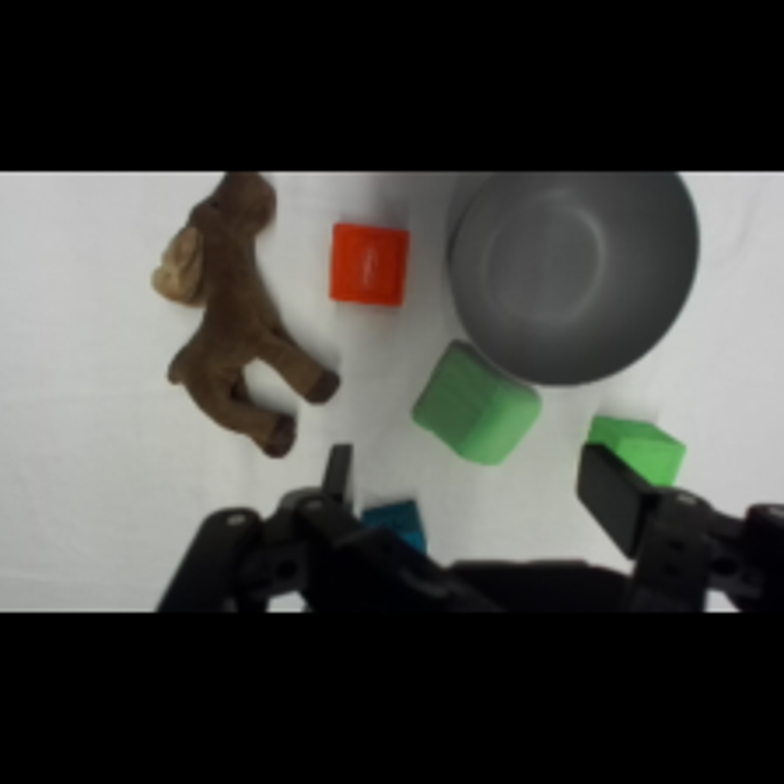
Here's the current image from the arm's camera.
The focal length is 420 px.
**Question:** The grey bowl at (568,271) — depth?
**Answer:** 35.7 centimeters.

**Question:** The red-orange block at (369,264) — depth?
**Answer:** 31.3 centimeters.

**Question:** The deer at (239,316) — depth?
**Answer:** 32.1 centimeters.

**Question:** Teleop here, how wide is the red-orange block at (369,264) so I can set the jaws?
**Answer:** 5.4 centimeters.

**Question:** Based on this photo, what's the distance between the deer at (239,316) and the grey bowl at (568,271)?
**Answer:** 27.1 centimeters.

